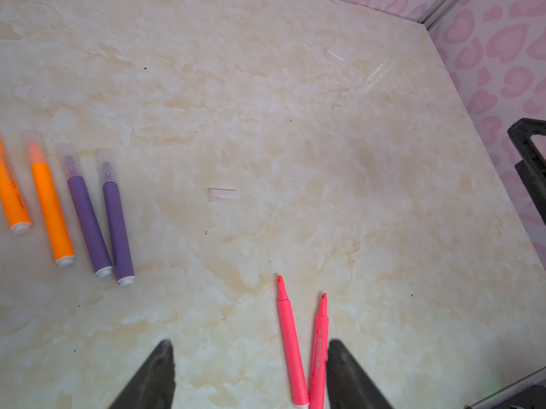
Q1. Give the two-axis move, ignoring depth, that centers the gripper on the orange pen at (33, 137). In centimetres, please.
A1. 22.4 left / 0.2 up

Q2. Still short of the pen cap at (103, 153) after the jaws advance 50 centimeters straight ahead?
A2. nope

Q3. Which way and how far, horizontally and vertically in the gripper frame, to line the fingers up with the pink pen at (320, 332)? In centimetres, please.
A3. 7.9 right / 18.8 down

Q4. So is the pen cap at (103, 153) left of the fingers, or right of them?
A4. left

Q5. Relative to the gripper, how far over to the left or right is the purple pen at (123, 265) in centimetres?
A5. 11.9 left

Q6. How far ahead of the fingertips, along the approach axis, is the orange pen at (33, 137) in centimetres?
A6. 22.7

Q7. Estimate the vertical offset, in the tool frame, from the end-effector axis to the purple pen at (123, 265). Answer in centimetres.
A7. 9.3 down

